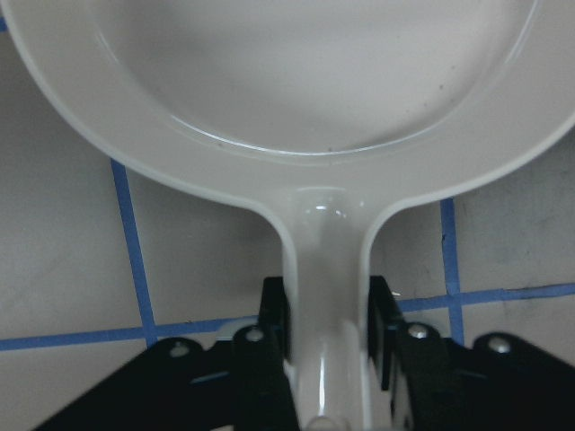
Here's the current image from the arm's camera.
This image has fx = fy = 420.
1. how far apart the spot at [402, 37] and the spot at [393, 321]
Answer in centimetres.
Approx. 12.8 centimetres.
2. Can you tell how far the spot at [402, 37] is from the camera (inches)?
Approx. 7.2 inches.
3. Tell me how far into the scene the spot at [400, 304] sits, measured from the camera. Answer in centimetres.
Approx. 31.4 centimetres.
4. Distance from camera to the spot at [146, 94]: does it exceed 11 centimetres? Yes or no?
Yes.
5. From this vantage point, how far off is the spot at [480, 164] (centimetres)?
Approx. 15.4 centimetres.
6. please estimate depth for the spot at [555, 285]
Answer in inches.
Approx. 12.4 inches.
